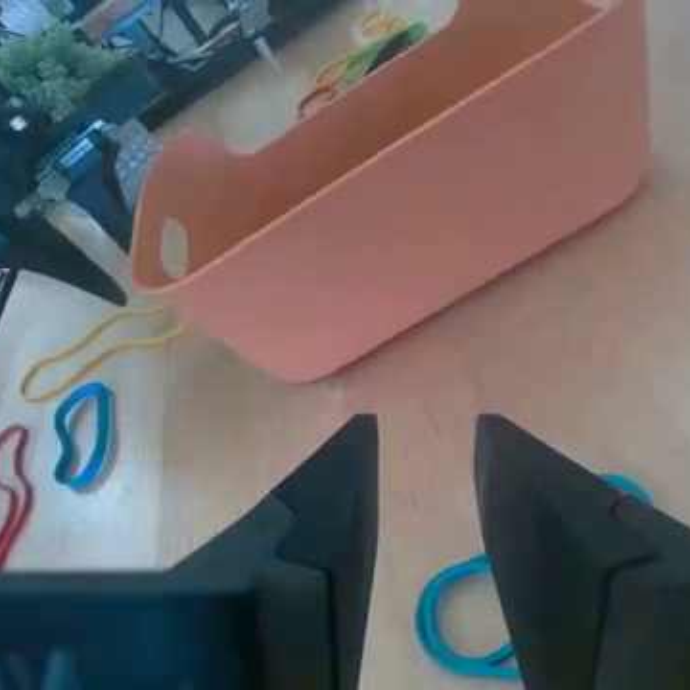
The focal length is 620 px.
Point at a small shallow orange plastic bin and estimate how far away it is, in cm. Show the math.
Pixel: (478, 150)
Edge pixels: (164, 298), (646, 65)
Span in the image = √((646 − 164)² + (298 − 65)²) = 535 px
Physical span ≈ 17.3 cm
Depth = focal length × physical span ÷ span in the image = 620 × 17.3 ÷ 535 = 20.0 cm
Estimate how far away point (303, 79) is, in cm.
52.0
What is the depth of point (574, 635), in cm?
7.2
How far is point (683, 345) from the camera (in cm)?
19.2
